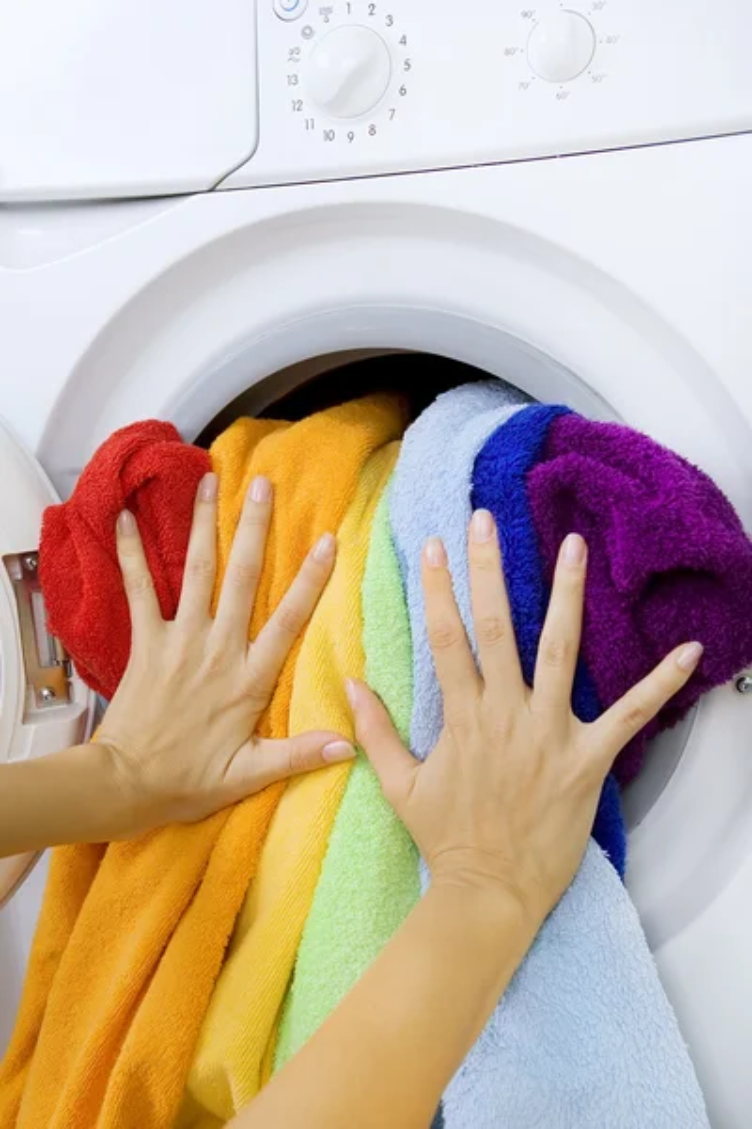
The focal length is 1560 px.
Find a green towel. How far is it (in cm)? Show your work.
Pixel: (360, 828)
Edges: (281, 1065), (388, 490)
Size in pixels = sqrt((388 - 281)^2 + (1065 - 490)^2) = 585 px
Physical size: about 27.6 cm
Distance = focal length * physical size / size in pixels = 1560 * 27.6 / 585 = 73.6 cm
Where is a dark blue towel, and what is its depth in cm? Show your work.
Pixel: (529, 578)
Edges: (499, 428), (623, 875)
Size in pixels = sqrt((623 - 499)^2 + (875 - 428)^2) = 464 px
Physical size: about 21.9 cm
Distance = focal length * physical size / size in pixels = 1560 * 21.9 / 464 = 73.6 cm
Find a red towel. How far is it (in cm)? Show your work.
Pixel: (93, 552)
Edges: (76, 667), (162, 424)
Size in pixels = sqrt((162 - 76)^2 + (667 - 424)^2) = 258 px
Physical size: about 13.1 cm
Distance = focal length * physical size / size in pixels = 1560 * 13.1 / 258 = 79.2 cm
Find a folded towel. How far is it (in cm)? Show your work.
Pixel: (595, 930)
Edges: (425, 416), (600, 1128)
Size in pixels = sqrt((600 - 425)^2 + (1128 - 416)^2) = 733 px
Physical size: about 33.3 cm
Distance = focal length * physical size / size in pixels = 1560 * 33.3 / 733 = 70.9 cm
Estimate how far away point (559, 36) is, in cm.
71.0
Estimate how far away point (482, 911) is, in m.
0.682
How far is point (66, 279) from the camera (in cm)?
80.1
